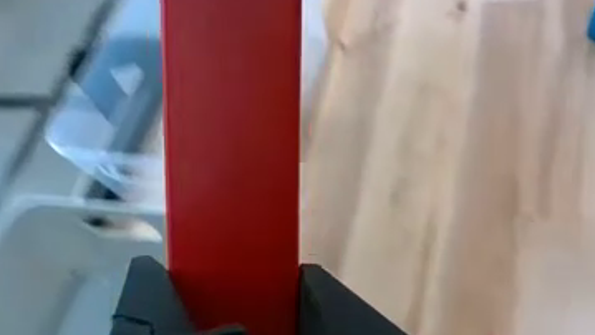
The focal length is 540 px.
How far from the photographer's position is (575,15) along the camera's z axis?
14.55 inches

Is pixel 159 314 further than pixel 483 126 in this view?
No

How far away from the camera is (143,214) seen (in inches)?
11.18

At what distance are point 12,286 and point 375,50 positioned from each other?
0.295 metres

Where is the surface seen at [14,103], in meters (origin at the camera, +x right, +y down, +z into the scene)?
(-1.164, -0.263, 2.114)

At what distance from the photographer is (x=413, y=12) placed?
41.7 cm

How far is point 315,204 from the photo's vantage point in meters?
0.344

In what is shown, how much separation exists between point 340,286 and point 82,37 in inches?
94.28

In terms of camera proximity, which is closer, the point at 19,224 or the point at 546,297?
the point at 546,297

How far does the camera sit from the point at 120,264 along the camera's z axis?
33.7cm

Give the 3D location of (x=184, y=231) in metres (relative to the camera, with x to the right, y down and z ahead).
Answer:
(-0.020, 0.011, 0.092)

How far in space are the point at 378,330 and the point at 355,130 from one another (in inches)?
11.78

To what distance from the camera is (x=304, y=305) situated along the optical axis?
9.1 cm

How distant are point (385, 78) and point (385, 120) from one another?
1.48 inches

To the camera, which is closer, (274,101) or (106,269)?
(274,101)

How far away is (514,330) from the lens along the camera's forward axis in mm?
268

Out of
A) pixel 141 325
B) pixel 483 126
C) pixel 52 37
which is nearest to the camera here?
pixel 141 325

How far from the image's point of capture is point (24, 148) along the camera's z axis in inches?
76.05

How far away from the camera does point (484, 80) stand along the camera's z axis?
362 mm

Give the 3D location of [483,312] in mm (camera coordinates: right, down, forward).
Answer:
(93, 74, 278)

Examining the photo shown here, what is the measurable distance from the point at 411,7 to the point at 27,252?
324 mm

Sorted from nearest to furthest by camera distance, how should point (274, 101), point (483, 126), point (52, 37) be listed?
point (274, 101) < point (483, 126) < point (52, 37)

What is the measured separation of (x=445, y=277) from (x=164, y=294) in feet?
0.782
